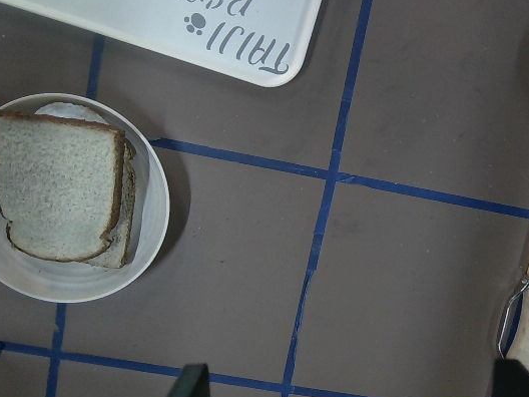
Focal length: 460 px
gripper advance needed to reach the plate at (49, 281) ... 30.5 cm
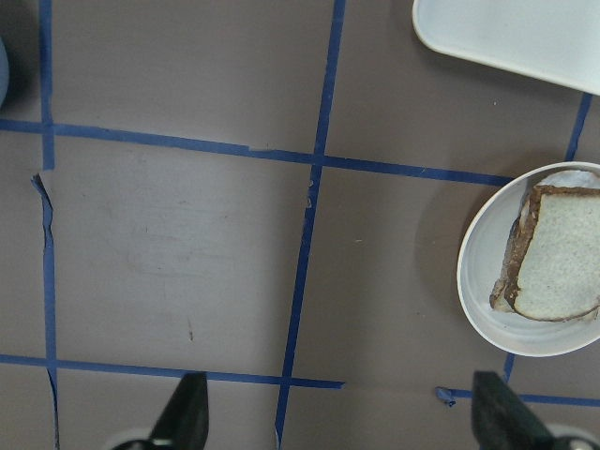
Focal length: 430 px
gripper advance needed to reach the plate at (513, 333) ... 28.4 cm
